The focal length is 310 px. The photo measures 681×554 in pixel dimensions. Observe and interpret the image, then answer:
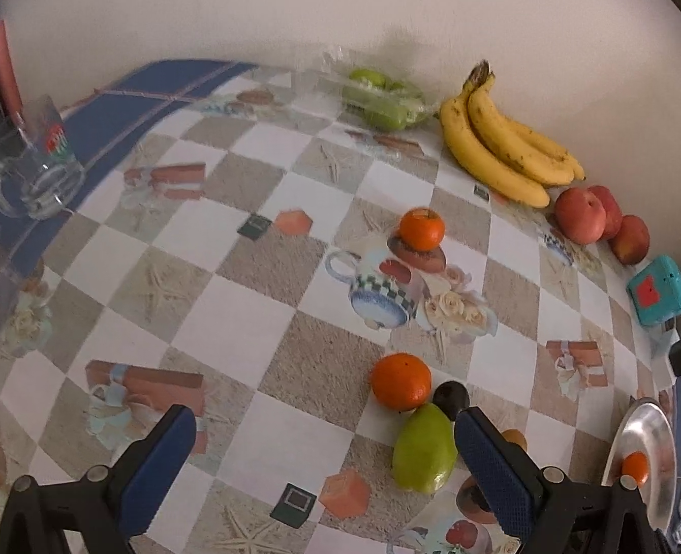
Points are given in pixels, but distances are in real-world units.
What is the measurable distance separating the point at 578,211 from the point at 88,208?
1.771 ft

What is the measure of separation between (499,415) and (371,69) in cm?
44.9

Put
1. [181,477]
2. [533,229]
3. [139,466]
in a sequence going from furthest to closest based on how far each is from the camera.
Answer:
[533,229] > [181,477] > [139,466]

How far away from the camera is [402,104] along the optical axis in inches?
12.13

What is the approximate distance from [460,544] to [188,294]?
0.261 meters

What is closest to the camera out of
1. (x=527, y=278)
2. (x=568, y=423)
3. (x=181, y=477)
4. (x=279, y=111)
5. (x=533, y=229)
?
(x=181, y=477)

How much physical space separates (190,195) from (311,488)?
0.828 ft

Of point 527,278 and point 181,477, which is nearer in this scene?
point 181,477

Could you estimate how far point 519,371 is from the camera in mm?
218

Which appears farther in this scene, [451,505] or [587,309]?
[587,309]

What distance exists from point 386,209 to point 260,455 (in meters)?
0.222

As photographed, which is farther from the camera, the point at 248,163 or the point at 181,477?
the point at 248,163

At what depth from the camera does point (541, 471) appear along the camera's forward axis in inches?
2.45

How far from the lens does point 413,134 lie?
1.205 ft

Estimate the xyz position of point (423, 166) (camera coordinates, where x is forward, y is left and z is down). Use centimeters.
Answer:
(32.2, -9.1, -12.3)

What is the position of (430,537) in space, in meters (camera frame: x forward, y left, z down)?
(0.142, -0.062, 0.163)

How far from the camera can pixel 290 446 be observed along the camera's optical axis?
0.164 m

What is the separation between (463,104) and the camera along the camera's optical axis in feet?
1.037

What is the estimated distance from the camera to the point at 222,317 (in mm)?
200

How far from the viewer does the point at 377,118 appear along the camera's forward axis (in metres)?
0.338

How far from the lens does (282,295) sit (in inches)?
8.54

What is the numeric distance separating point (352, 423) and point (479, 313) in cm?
13.7

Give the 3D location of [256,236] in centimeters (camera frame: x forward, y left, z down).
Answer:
(23.9, 6.6, -3.3)
